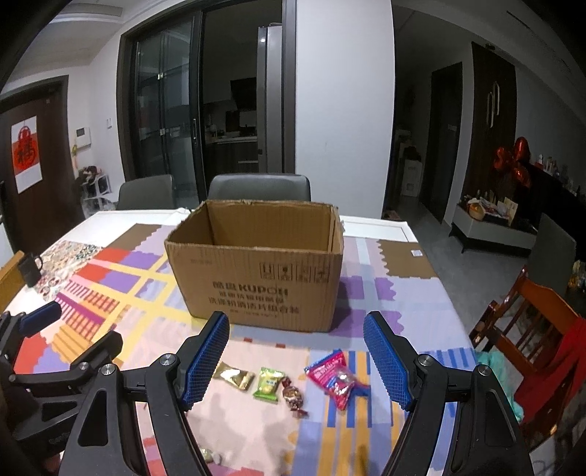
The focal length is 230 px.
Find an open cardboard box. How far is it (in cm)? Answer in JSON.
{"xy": [256, 278], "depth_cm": 27.4}
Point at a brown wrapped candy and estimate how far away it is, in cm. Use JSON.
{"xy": [293, 397], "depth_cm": 22.7}
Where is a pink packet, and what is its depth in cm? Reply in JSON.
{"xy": [335, 379], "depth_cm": 24.0}
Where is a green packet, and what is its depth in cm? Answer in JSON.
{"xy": [269, 383], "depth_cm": 24.6}
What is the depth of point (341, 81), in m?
1.023
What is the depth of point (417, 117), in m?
2.799
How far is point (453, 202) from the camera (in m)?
2.088
